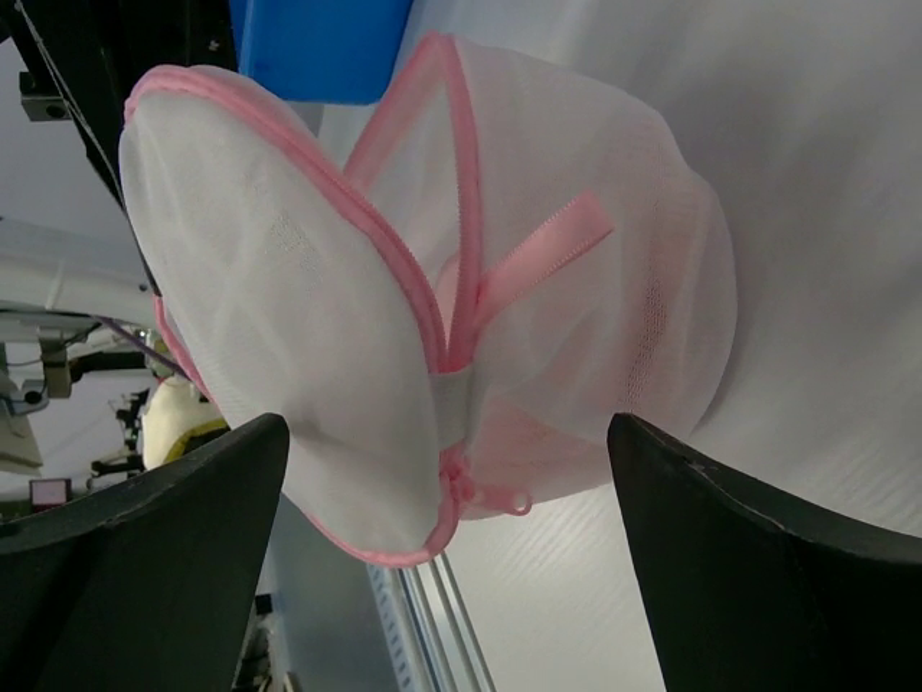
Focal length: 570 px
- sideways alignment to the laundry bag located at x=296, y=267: Left by 35 millimeters.
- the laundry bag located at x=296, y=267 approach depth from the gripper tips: 19 millimeters.
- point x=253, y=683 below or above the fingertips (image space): Below.
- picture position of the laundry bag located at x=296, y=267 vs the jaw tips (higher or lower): Higher.
